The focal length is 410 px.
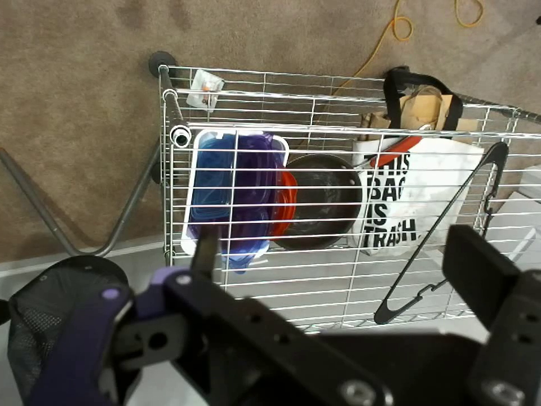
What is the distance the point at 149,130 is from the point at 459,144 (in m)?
1.06

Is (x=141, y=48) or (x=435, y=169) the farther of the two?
(x=141, y=48)

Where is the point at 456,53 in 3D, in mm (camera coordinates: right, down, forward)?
(766, -617, 1730)

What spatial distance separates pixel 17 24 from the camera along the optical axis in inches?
50.72

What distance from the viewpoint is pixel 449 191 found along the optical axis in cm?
107.0

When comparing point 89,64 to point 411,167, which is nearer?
point 411,167

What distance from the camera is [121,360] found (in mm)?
100

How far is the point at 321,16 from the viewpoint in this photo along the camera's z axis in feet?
5.01

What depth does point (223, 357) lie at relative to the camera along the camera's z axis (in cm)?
9.5

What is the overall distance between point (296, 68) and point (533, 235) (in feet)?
3.95

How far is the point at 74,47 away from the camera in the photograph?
4.463ft

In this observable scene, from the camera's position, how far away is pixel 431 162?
1.03m

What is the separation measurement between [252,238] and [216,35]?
3.048 ft

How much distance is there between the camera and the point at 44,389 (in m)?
0.08

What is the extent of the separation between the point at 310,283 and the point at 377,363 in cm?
119.7

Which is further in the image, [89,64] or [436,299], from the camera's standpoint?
[89,64]

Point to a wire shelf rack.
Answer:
[180, 135]

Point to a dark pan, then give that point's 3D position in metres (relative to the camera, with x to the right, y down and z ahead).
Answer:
(324, 198), at (0.117, -0.010, 0.905)

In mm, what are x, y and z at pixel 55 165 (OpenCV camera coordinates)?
(-796, -139, 1508)

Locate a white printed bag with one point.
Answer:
(435, 170)

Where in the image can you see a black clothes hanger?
(384, 313)
